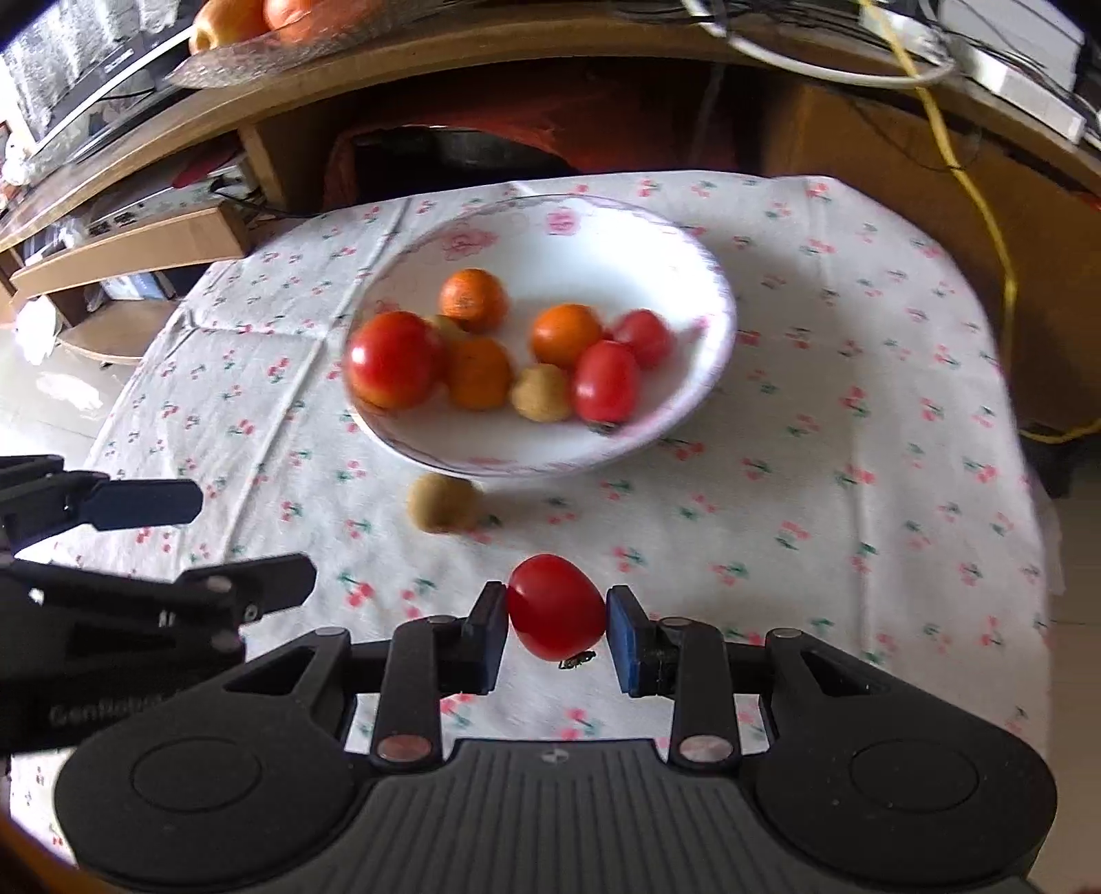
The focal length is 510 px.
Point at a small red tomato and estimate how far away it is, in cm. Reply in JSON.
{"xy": [640, 330], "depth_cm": 21.3}
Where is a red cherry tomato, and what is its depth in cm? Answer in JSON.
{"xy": [556, 609], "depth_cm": 13.4}
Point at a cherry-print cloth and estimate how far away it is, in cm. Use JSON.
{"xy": [846, 488], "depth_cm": 20.0}
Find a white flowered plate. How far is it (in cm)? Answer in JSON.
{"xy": [610, 256], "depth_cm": 26.3}
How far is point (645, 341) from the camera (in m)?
0.21
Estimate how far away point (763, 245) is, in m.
0.27
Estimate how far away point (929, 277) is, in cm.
23.9
